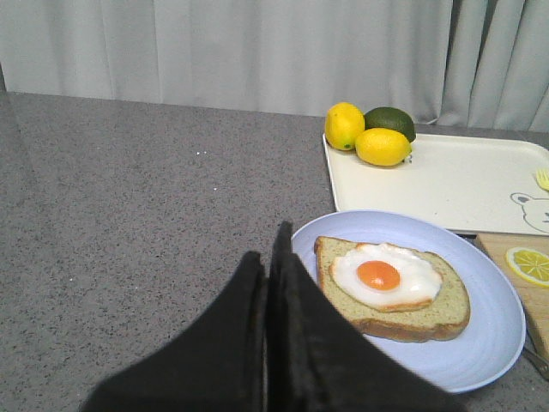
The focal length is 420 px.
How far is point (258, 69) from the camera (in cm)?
75.9
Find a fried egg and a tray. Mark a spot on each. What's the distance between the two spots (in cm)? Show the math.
Fried egg: pixel (383, 275), depth: about 40.0 cm
Tray: pixel (467, 184), depth: about 61.9 cm
Offset across the image: about 19.8 cm
Depth offset = 61.9 - 40.0 = 21.9 cm
Total distance = sqrt(offset across the image^2 + depth offset^2) = sqrt(19.8^2 + 21.9^2) = 29.5 cm
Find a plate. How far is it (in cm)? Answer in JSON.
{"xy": [464, 364], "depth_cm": 36.3}
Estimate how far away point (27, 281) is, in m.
0.41
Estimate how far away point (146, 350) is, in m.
0.36
